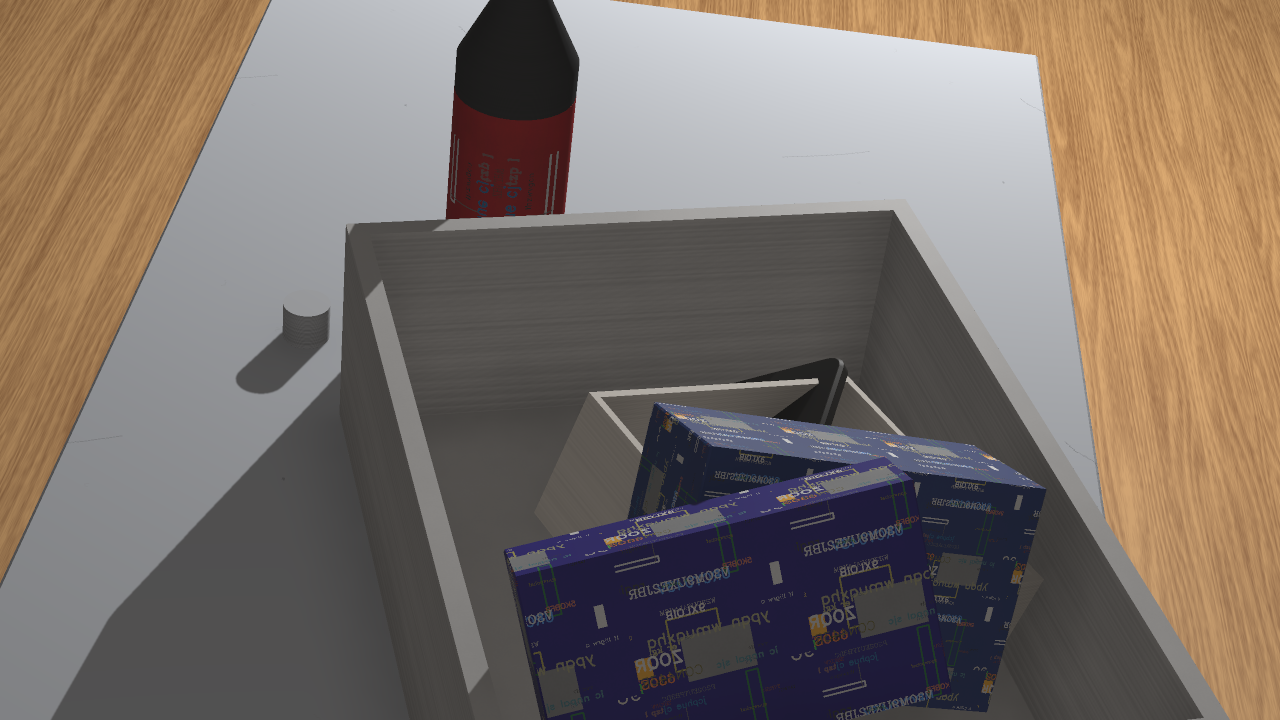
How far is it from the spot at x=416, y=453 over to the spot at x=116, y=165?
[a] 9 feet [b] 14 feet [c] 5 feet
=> c
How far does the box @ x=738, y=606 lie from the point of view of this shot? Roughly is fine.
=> 3 feet
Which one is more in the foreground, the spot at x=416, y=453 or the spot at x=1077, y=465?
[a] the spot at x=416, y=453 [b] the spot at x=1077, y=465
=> a
